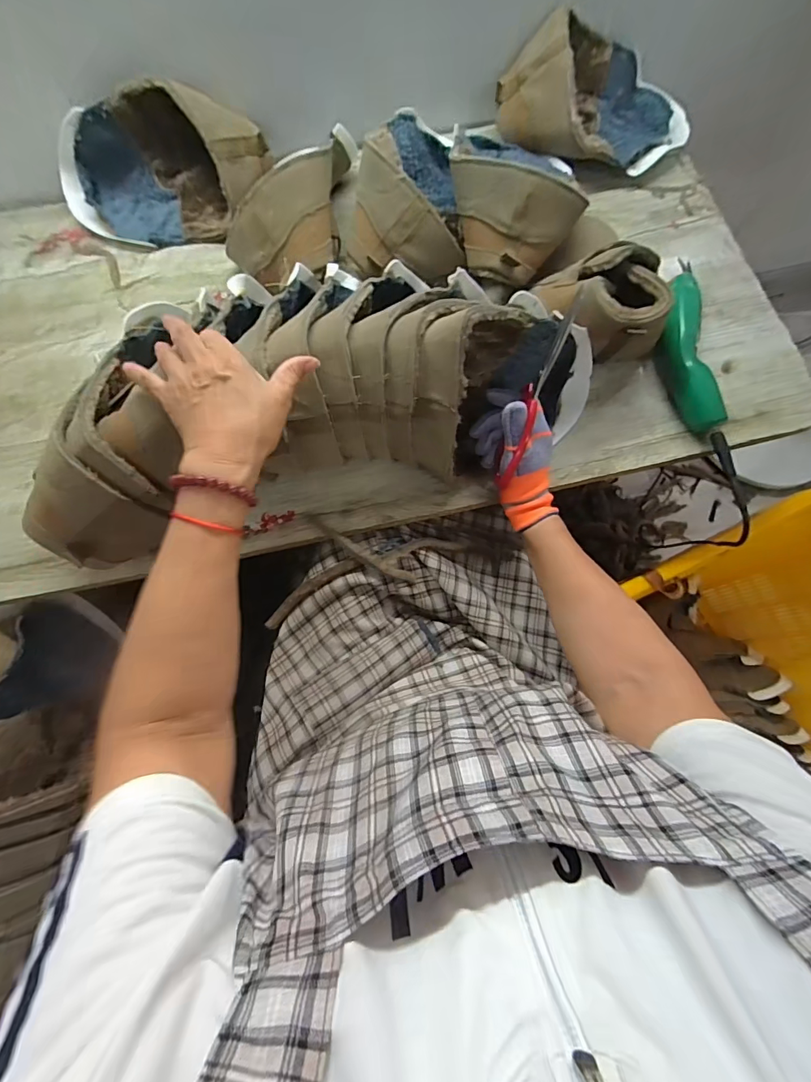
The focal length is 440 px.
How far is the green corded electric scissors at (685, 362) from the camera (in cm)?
54.9
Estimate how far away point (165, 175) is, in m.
0.536
